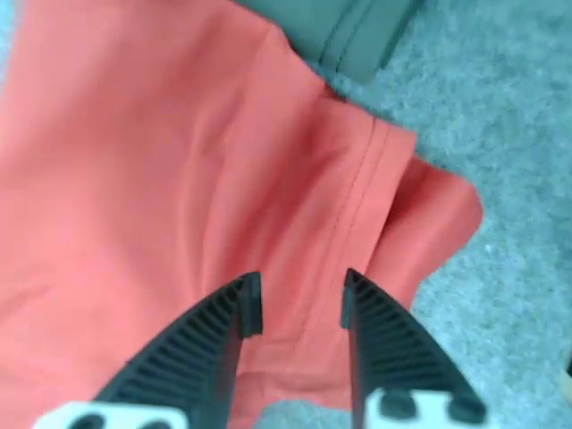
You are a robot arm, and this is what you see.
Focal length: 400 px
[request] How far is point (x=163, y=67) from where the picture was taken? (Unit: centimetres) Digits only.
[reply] 14.7
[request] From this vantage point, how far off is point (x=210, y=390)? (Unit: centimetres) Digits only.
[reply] 8.5
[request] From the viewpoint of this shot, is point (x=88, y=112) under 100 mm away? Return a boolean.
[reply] False
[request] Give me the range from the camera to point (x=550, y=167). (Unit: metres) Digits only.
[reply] 0.159
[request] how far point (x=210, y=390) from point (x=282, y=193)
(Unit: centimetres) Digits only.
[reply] 8.8
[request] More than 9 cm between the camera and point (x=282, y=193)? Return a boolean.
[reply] True
